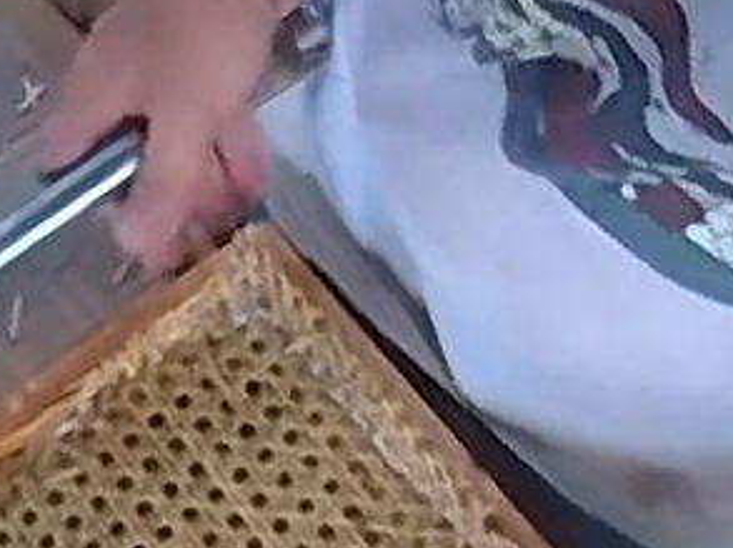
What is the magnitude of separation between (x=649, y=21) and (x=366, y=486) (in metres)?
0.30

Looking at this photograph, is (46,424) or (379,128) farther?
(46,424)

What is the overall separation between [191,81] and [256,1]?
3.9 centimetres

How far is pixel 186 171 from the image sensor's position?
56.1 centimetres

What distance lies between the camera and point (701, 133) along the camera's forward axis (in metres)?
0.33

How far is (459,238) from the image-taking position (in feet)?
1.47

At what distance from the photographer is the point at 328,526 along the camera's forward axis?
0.58 meters

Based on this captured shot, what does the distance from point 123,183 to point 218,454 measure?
0.12 m

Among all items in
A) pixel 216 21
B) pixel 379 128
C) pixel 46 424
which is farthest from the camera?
pixel 46 424

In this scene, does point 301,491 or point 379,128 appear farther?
point 301,491

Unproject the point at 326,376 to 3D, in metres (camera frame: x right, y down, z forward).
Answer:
(-0.017, 0.044, 0.607)

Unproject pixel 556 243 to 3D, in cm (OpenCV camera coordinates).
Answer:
(5.5, -0.9, 41.2)

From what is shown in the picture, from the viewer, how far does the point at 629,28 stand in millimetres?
337

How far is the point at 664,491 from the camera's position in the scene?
24.15 inches

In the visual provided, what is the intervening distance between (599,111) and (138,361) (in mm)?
308

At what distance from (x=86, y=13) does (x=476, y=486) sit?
4.056 ft

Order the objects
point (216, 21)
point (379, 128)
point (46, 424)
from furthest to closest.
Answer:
point (46, 424), point (216, 21), point (379, 128)

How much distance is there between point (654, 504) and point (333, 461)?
0.15m

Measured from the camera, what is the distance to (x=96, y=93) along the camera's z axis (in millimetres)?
563

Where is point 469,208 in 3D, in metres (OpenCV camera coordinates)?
(0.031, -0.020, 0.431)

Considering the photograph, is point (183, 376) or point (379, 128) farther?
point (183, 376)

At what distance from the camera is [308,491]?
1.922ft

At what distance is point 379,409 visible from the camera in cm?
58.9
